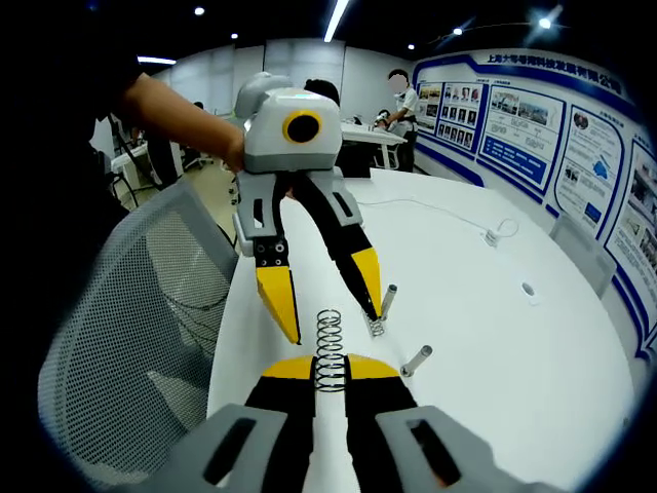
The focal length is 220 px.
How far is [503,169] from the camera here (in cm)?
180.3

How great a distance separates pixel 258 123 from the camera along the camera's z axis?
0.122 meters

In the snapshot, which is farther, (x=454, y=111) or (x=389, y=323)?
(x=454, y=111)

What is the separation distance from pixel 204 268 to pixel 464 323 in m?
0.415

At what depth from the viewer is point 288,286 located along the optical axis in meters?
0.128

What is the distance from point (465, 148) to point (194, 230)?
3.374 meters

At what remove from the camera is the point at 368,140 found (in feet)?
6.457

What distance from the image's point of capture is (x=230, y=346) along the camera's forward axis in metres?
0.224

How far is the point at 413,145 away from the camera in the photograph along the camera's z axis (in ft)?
7.425

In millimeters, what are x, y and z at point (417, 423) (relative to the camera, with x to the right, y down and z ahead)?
(25, 50, 45)

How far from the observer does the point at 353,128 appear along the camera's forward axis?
7.372 feet

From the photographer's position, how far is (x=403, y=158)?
7.630 feet

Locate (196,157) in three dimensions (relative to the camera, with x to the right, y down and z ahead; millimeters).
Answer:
(-2646, -1884, 3305)

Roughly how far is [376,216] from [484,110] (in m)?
2.904

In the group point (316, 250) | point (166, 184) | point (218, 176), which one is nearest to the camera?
point (316, 250)

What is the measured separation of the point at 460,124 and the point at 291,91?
3.499 meters

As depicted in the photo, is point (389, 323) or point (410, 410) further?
point (389, 323)

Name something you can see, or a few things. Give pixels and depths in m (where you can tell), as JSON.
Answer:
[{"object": "mesh chair", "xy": [134, 309]}, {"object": "pin", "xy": [416, 359], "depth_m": 0.192}]
